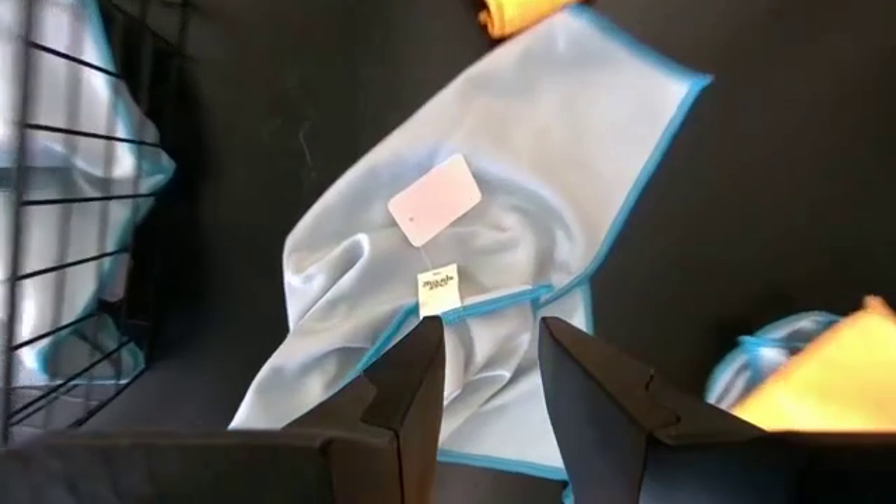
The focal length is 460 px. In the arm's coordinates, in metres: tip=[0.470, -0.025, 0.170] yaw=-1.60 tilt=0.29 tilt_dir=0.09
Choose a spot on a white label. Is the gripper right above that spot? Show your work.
White label: pixel (437, 282)
Spot straight below the gripper: (479, 270)
Gap right in the image: about -0.026 m
Gap up in the image: about -0.007 m
Image right, in the arm's axes = (cos(yaw), sin(yaw)) = (cos(-1.60), sin(-1.60)) = (-0.029, -1.000)
Image up, in the arm's axes = (-sin(yaw), cos(yaw)) = (1.000, -0.029)
Move = gap right * image right + gap up * image up = -0.026 * (-0.029, -1.000) + (-0.007) * (1.000, -0.029) = (-0.006, 0.026) m
New position = tip + move = (0.470, -0.025) + (-0.006, 0.026) = (0.464, 0.001) m
Length of the move = sqrt((-0.006)^2 + 0.026^2) = 0.027 m
Lined up (within 0.02 m)? 0.027 >= 0.02, so no
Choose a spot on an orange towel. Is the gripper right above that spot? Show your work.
Orange towel: pixel (829, 394)
Spot straight below the gripper: (479, 270)
Gap right in the image: about 0.181 m
Gap up in the image: about -0.061 m
Image right, in the arm's axes = (cos(yaw), sin(yaw)) = (cos(-1.60), sin(-1.60)) = (-0.029, -1.000)
Image up, in the arm's axes = (-sin(yaw), cos(yaw)) = (1.000, -0.029)
Move = gap right * image right + gap up * image up = 0.181 * (-0.029, -1.000) + (-0.061) * (1.000, -0.029) = (-0.066, -0.179) m
New position = tip + move = (0.470, -0.025) + (-0.066, -0.179) = (0.404, -0.204) m
Length of the move = sqrt((-0.066)^2 + (-0.179)^2) = 0.191 m
Lined up (within 0.02 m)? 0.191 >= 0.02, so no
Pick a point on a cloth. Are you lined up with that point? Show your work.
Cloth: pixel (557, 116)
Spot straight below the gripper: (479, 270)
Gap right in the image: about 0.045 m
Gap up in the image: about 0.090 m
Image right, in the arm's axes = (cos(yaw), sin(yaw)) = (cos(-1.60), sin(-1.60)) = (-0.029, -1.000)
Image up, in the arm's axes = (-sin(yaw), cos(yaw)) = (1.000, -0.029)
Move = gap right * image right + gap up * image up = 0.045 * (-0.029, -1.000) + 0.090 * (1.000, -0.029) = (0.089, -0.048) m
New position = tip + move = (0.470, -0.025) + (0.089, -0.048) = (0.559, -0.073) m
Length of the move = sqrt(0.089^2 + (-0.048)^2) = 0.101 m
Lined up (within 0.02 m)? 0.101 >= 0.02, so no
